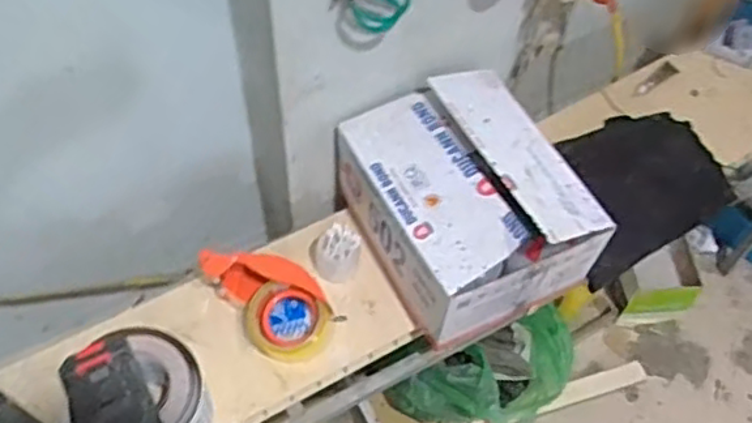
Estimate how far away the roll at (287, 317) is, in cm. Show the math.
Endpoints: (242, 320), (331, 320)
True size ≈ 10.9 cm
Apparent size = 331 − 242 = 89 px
Focal length ≈ 760 px
Distance from the camera = focal length × true size / apparent size = 760 × 10.9 / 89 = 93.1 cm
